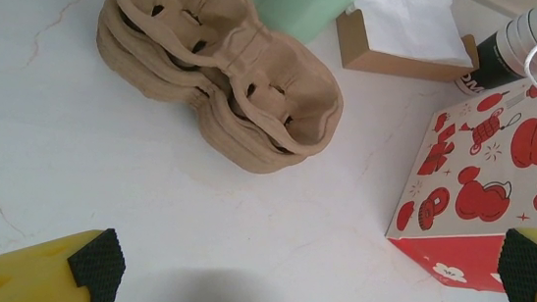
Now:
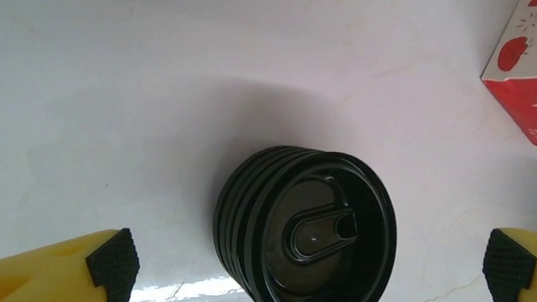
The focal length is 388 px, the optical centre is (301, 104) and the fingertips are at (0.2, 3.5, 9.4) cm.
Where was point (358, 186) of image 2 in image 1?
out of view
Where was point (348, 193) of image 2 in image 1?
out of view
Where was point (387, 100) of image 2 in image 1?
[306, 267]
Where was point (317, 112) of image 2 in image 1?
[249, 285]
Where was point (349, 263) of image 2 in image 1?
out of view
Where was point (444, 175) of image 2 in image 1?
out of view
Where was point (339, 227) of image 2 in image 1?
out of view
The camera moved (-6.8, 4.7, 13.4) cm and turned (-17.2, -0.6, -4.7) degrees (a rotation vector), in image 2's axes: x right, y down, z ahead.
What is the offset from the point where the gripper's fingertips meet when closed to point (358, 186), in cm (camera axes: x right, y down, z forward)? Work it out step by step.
In image 1: out of view, so can't triangulate
Depth ≈ 22.0 cm
Right of the camera = (x − centre x) × depth ÷ focal length = (358 − 301) × 22.0 ÷ 388 = 3.2 cm
Down from the camera = (y − centre y) × depth ÷ focal length = (186 − 104) × 22.0 ÷ 388 = 4.6 cm
From the fingertips = (right, down, depth) − fingertips = (3.2, 4.6, 22.0) − (0.2, 3.5, 9.4) = (3.0, 1.1, 12.6) cm
Between the fingers? no
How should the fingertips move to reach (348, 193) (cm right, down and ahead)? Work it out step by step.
In image 1: out of view, so can't triangulate
Depth ≈ 22.6 cm
Right of the camera = (x − centre x) × depth ÷ focal length = (348 − 301) × 22.6 ÷ 388 = 2.7 cm
Down from the camera = (y − centre y) × depth ÷ focal length = (193 − 104) × 22.6 ÷ 388 = 5.2 cm
From the fingertips = (right, down, depth) − fingertips = (2.7, 5.2, 22.6) − (0.2, 3.5, 9.4) = (2.5, 1.7, 13.2) cm
Between the fingers? no
